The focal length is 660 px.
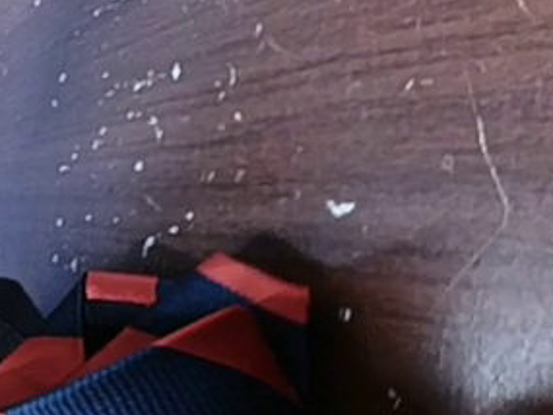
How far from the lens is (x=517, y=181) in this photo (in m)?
0.097

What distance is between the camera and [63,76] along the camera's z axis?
211mm

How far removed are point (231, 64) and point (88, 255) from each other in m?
0.086

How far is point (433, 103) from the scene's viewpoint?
0.353 feet

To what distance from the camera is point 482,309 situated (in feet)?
0.334

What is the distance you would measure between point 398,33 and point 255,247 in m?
0.056

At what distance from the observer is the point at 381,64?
0.378ft

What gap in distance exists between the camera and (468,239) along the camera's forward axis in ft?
0.340

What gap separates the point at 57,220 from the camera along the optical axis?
0.709 feet

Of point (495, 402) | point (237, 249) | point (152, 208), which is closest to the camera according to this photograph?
point (495, 402)

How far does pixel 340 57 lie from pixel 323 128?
1.4 cm

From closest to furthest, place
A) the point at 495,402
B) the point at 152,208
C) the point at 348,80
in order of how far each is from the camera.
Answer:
the point at 495,402 → the point at 348,80 → the point at 152,208

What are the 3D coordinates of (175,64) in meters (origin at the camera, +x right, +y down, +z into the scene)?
(-0.026, -0.036, 0.162)

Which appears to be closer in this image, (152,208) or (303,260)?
(303,260)

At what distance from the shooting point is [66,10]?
209 mm

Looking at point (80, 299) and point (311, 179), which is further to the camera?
point (80, 299)

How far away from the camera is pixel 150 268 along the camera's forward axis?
6.80 inches

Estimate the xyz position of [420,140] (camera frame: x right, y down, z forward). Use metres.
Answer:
(0.024, -0.011, 0.110)

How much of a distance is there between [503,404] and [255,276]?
55 mm

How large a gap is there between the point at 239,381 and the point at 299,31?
0.069 metres

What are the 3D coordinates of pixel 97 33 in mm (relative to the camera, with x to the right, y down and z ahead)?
(-55, -53, 193)

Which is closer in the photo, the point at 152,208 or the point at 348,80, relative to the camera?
the point at 348,80

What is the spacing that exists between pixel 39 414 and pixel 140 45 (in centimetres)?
10.6
